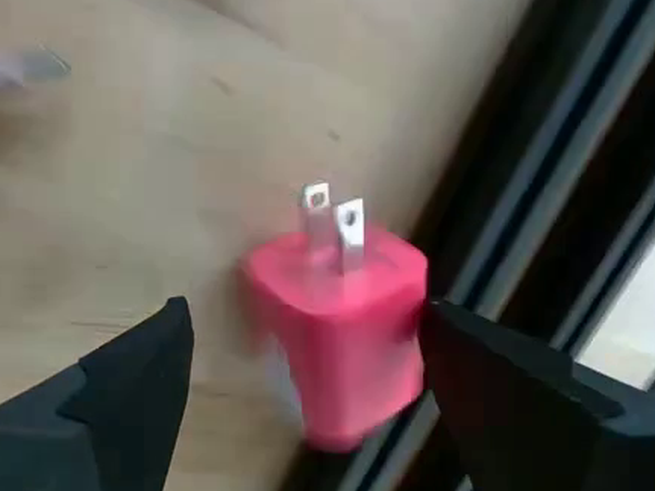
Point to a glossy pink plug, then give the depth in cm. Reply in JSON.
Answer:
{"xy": [344, 329], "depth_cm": 10.0}

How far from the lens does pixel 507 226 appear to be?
14.0cm

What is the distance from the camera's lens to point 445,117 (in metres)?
0.135

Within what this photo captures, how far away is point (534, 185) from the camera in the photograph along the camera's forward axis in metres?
0.137

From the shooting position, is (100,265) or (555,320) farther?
(555,320)

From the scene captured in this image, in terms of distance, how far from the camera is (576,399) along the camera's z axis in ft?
0.222

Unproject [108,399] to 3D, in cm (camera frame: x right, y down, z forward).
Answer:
(-2.8, 2.0, 6.0)

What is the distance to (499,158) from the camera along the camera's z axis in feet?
0.446

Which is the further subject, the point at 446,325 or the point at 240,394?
the point at 240,394

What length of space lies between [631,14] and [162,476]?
0.148 meters

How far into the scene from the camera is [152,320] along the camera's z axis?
8.8 cm

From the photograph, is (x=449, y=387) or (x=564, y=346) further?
(x=564, y=346)

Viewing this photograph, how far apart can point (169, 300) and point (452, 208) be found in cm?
8.5

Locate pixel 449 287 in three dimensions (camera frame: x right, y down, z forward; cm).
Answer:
(3.3, 1.1, 13.9)

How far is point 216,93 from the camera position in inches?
4.06

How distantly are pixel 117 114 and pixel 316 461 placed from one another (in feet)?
0.405

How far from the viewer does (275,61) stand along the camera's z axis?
10.6cm

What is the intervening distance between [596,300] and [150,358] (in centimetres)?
14.7
